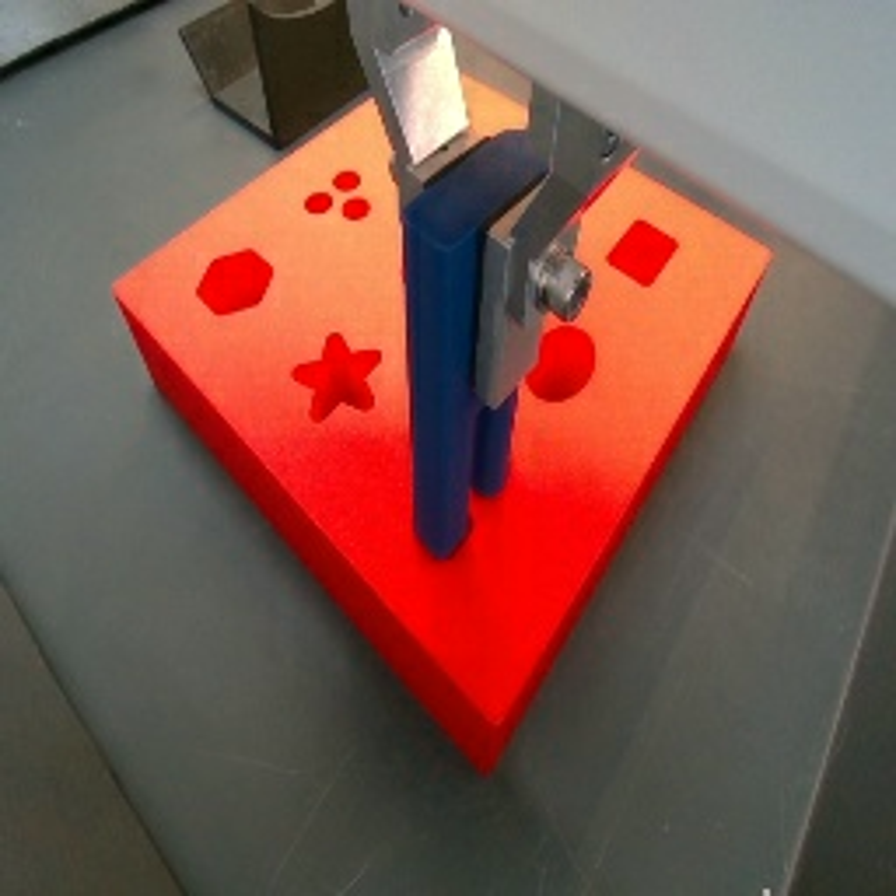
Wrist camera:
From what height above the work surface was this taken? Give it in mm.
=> The camera is at 219 millimetres.
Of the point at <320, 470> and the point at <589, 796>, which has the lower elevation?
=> The point at <589, 796> is lower.
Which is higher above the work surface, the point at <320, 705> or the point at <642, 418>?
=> The point at <642, 418> is higher.
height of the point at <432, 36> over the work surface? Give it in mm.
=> Its height is 166 millimetres.
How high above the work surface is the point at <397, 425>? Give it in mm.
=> It's 49 millimetres up.
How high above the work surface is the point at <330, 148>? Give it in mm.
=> It's 50 millimetres up.
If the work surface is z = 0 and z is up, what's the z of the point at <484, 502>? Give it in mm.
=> It's 49 millimetres up.
